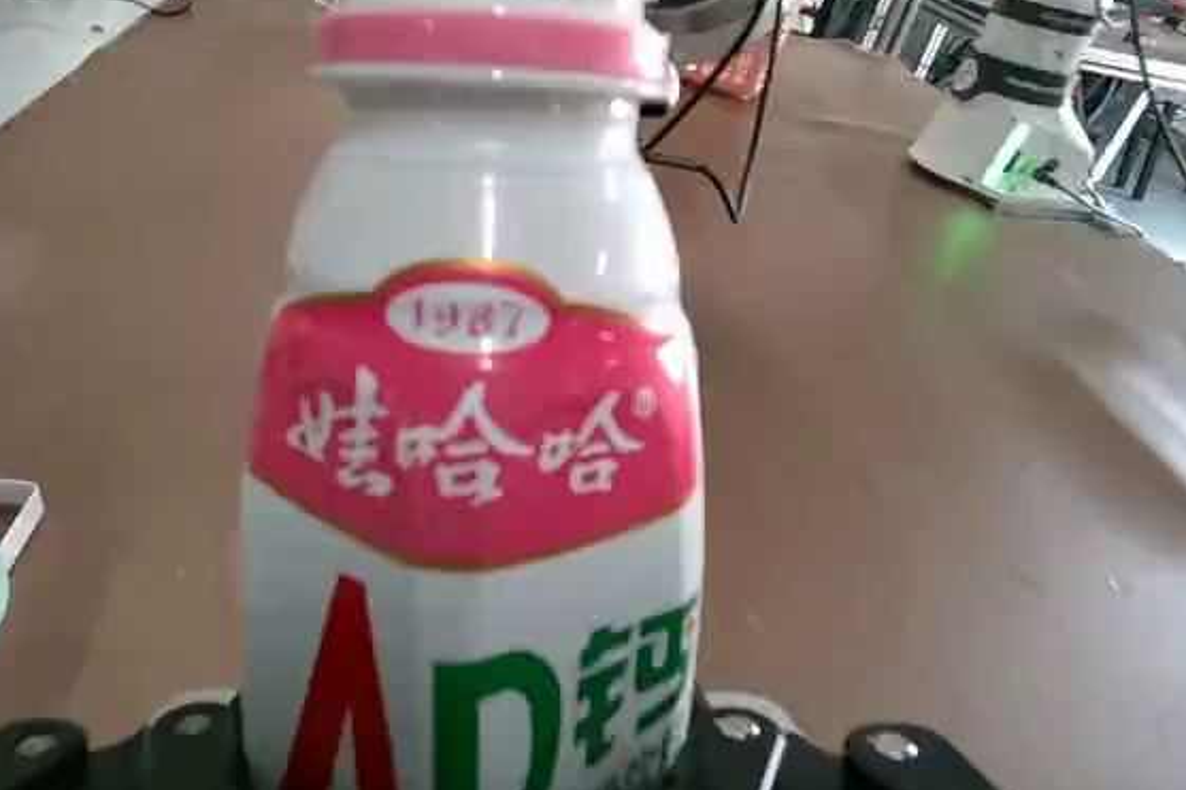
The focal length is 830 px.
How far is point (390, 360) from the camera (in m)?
0.077
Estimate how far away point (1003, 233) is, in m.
0.887
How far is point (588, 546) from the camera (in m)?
0.084
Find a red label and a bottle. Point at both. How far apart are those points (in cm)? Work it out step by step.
Red label: at (471, 422), depth: about 7.7 cm
Bottle: at (471, 492), depth: about 7.8 cm
Gap across the image: about 0.7 cm
Depth gap = 7.8 - 7.7 = 0.1 cm
Straight-line distance = sqrt(gap across the image^2 + depth gap^2) = sqrt(0.7^2 + 0.1^2) = 0.7 cm
